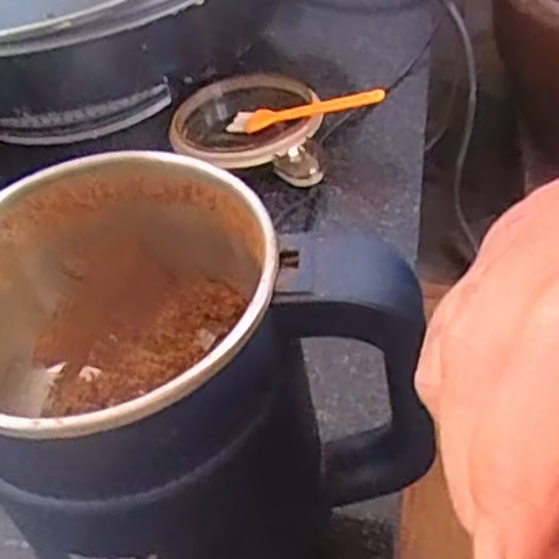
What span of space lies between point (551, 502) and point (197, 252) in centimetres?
17.6

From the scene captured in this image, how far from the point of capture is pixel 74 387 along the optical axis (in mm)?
272

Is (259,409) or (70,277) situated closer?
(259,409)

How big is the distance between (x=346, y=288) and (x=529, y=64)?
53.8 centimetres

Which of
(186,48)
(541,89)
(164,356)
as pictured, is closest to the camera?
(164,356)

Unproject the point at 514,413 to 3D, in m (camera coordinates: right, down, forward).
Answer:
(0.037, 0.021, 0.120)

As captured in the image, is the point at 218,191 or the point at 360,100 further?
the point at 360,100

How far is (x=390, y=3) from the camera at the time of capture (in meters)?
0.588

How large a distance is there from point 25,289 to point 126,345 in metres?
0.041

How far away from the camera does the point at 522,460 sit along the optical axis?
0.118 m

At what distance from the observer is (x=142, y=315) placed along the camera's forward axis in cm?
29.2

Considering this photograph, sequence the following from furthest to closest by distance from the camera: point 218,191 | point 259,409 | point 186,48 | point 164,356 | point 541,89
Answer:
1. point 541,89
2. point 186,48
3. point 164,356
4. point 218,191
5. point 259,409

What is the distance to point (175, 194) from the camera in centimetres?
25.1

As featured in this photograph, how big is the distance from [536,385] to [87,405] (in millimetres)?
182

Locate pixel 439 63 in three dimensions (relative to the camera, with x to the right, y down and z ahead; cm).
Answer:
(21.1, -28.5, 97.3)

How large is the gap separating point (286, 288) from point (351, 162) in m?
0.271

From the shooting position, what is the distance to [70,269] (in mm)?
272

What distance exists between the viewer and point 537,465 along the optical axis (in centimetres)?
11.7

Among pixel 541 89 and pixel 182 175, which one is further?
pixel 541 89

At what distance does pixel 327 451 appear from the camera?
290 mm

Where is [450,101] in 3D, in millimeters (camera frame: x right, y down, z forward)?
(234, -243, 1011)

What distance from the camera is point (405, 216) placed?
16.87 inches
